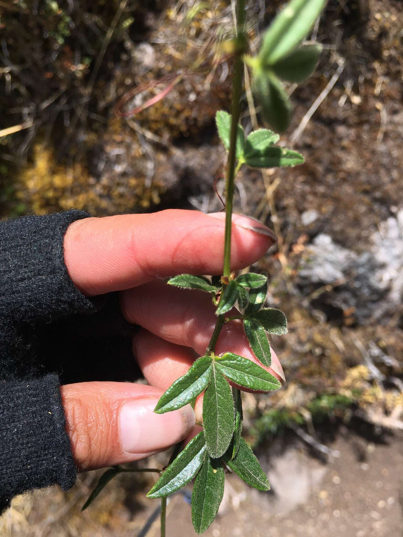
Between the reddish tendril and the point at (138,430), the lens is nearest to the reddish tendril.
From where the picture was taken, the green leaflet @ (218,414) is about 120 mm away.
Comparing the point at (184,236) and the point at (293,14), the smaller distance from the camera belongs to the point at (293,14).
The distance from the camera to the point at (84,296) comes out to 151 mm.
